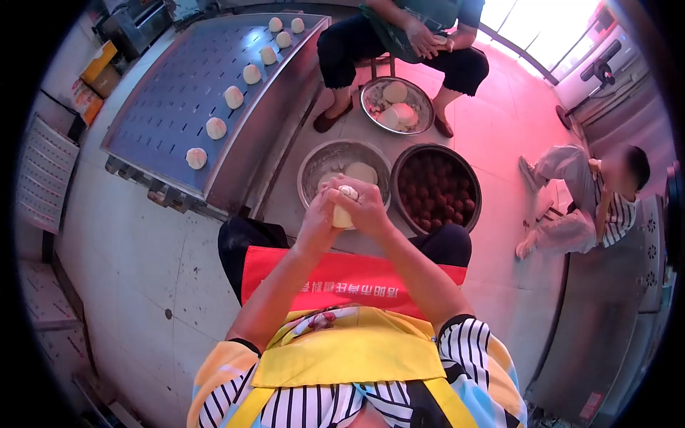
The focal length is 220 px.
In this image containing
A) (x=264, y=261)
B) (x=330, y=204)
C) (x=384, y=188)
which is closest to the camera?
(x=330, y=204)

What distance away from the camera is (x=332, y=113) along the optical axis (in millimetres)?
923

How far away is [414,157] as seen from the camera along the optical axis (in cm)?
92.0

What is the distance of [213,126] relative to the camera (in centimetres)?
54.4

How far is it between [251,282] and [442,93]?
3.803 ft

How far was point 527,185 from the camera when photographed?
112.4 cm

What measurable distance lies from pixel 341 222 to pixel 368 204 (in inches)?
2.28

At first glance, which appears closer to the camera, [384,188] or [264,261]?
[264,261]

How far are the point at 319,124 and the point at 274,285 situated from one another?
0.831 meters

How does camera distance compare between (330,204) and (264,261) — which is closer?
(330,204)

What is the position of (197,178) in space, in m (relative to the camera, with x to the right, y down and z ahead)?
(-0.461, -0.116, 0.548)

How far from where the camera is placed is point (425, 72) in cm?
110.9

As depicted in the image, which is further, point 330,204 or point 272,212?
point 272,212

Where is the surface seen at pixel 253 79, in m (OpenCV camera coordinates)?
(-0.336, -0.483, 0.609)

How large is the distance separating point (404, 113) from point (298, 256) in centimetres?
94.3

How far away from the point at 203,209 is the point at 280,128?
1.355 feet

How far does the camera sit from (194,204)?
67.1cm

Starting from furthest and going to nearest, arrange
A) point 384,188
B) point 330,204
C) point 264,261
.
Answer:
point 384,188, point 264,261, point 330,204

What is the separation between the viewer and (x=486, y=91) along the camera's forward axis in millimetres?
1240

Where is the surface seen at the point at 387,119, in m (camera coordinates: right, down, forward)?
(0.185, -0.472, 0.991)

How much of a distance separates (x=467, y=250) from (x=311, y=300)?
1.355ft

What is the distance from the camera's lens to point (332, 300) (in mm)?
498

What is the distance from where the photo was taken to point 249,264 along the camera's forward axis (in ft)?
1.417
